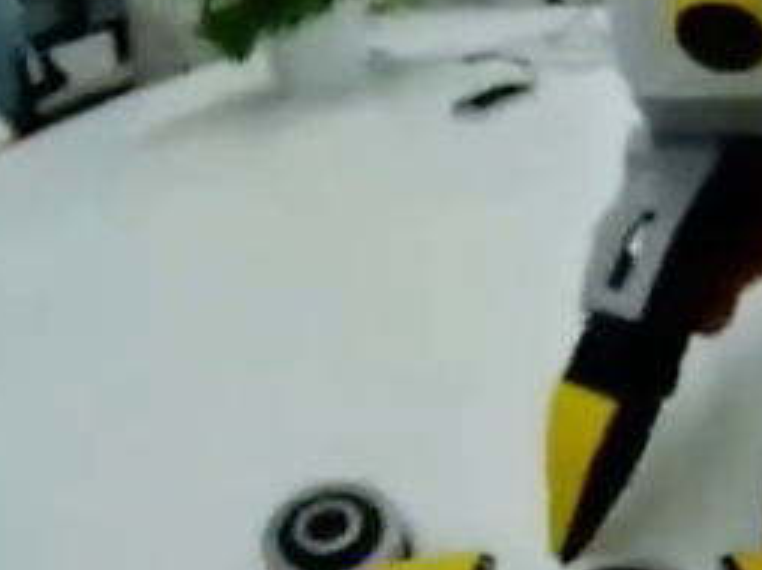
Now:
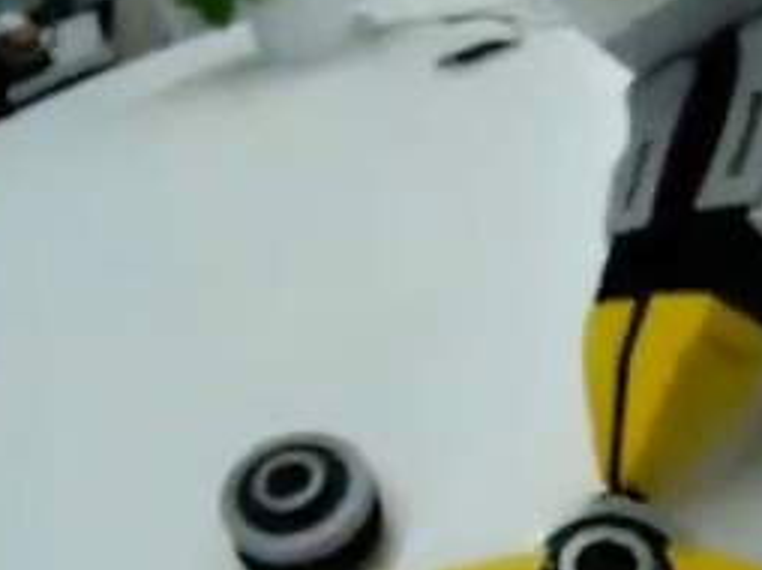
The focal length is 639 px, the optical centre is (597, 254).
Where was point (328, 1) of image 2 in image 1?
[345, 36]
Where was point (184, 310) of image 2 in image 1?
[214, 354]
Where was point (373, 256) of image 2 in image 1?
[396, 307]
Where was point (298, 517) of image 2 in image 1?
[337, 560]
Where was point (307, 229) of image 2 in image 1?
[331, 277]
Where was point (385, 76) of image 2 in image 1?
[404, 117]
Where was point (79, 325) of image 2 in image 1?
[109, 363]
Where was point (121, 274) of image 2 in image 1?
[149, 313]
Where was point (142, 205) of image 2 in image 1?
[166, 243]
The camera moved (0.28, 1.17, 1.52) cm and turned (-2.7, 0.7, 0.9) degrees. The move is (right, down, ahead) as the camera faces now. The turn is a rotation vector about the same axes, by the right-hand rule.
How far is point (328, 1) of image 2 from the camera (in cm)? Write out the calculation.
In image 1: (345, 36)
Lens distortion: too large to triangulate
Estimated depth: about 70.5 cm
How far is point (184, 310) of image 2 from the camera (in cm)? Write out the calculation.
In image 1: (214, 354)
Lens distortion: too large to triangulate
Estimated depth: about 23.6 cm
